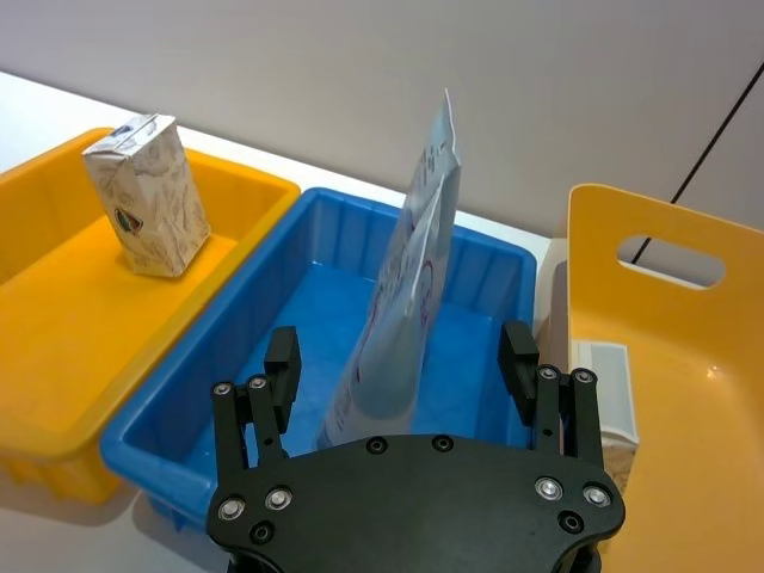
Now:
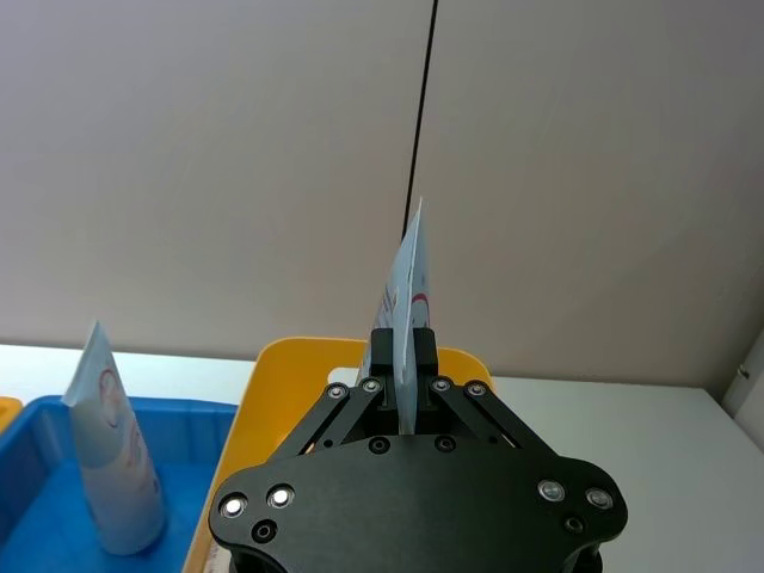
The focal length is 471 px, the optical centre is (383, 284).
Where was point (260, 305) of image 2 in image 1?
[522, 160]
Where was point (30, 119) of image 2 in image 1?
out of view
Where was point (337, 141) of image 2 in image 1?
out of view
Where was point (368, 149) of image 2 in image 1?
out of view
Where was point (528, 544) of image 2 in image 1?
on the gripper
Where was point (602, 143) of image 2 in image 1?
out of view
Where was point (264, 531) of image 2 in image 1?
on the gripper
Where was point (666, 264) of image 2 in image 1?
out of view
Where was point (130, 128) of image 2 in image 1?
out of view
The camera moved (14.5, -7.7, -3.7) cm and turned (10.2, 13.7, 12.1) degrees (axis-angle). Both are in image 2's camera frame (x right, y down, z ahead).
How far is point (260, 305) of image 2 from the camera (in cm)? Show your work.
Match in image 1: (522, 160)
Lens distortion: small
With the camera's turn undone = (522, 160) rotated by (-10.2, -13.7, -12.1) degrees = (385, 236)
Shift in x = 385 - 260 = 125 px
Pixels from centre = 385 - 383 = 2 px
Depth = (focal length * move right - pixels from centre * move ahead) / shift = (471 * 14.5 - 2 * (-3.7)) / 125 = (6829.5 - (-7.4)) / 125 = 6836.9 / 125 = 54.7 cm
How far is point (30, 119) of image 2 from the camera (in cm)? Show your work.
Match in image 1: out of view, so can't triangulate
Depth by eye ≈ 43.1 cm
